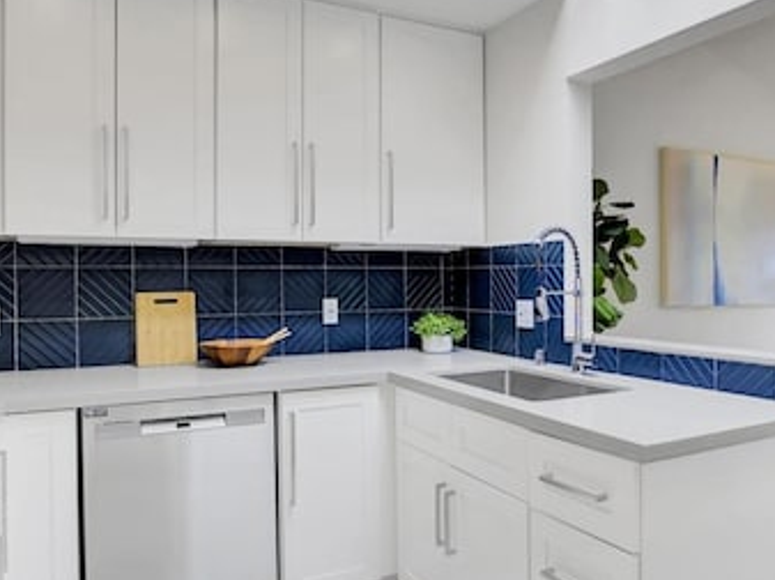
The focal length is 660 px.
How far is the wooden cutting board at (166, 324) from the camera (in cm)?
268.0
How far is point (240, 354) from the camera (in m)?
2.529
